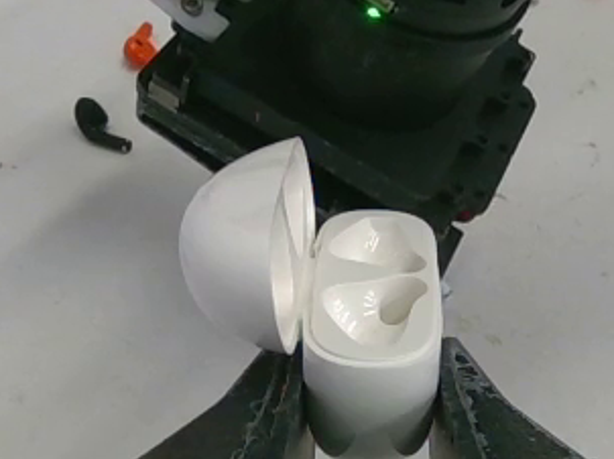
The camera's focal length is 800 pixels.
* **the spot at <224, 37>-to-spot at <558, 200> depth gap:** 4.7 inches
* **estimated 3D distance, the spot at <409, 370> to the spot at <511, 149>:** 5.2 inches
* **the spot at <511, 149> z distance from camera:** 9.0 inches
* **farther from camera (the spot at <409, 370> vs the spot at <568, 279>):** the spot at <568, 279>
